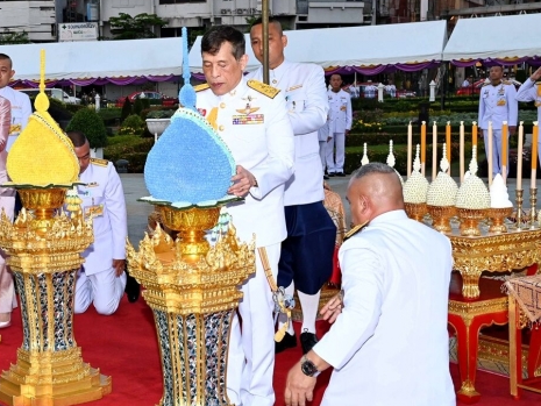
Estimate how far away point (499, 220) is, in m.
5.035
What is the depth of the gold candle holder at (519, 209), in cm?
527.0
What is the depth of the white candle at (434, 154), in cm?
542.2
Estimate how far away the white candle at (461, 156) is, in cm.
596.5
